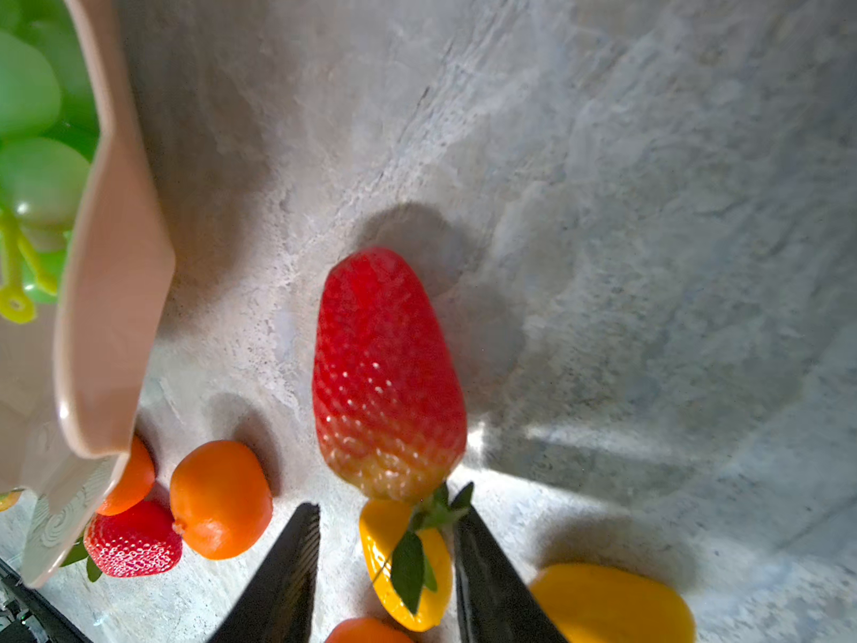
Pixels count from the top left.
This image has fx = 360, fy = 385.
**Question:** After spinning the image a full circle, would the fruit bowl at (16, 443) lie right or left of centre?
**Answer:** left

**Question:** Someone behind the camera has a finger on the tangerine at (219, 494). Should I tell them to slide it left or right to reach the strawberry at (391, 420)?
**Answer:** right

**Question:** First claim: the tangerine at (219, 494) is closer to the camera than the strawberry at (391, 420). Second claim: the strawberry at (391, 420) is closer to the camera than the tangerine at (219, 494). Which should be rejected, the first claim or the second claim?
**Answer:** the first claim

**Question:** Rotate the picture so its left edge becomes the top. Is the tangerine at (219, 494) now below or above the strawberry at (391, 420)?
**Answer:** above

